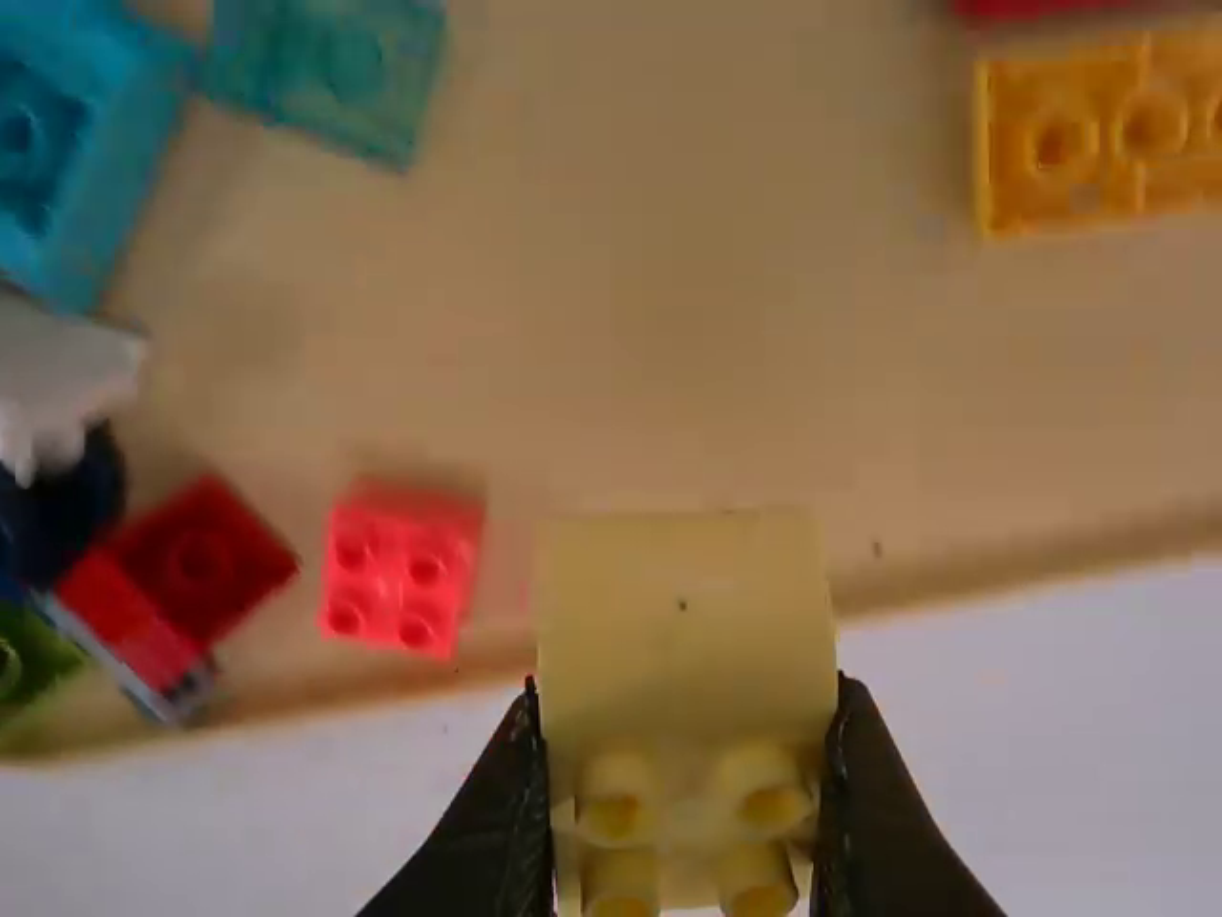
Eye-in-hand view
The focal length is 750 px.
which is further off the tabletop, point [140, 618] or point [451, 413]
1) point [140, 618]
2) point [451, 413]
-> 1
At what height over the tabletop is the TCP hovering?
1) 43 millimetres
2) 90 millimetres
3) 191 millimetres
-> 2
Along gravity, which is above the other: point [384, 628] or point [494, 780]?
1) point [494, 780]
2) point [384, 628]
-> 1
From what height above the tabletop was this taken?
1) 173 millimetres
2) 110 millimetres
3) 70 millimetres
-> 1
